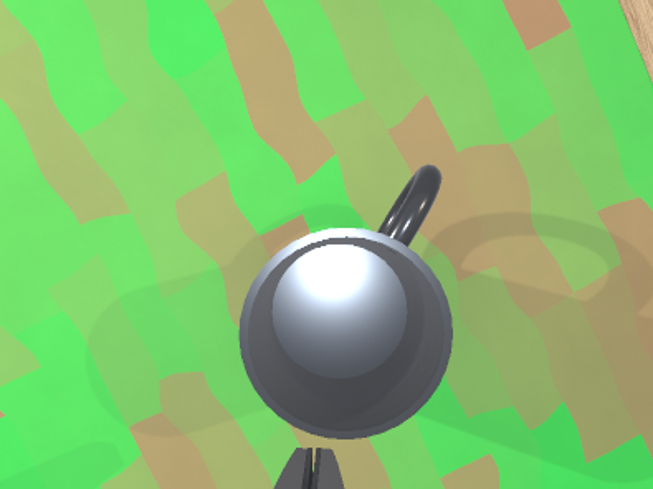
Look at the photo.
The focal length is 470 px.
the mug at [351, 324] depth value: 9 in
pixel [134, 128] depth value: 10 in
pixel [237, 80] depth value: 10 in
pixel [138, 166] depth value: 10 in
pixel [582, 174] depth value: 10 in
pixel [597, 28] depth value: 10 in
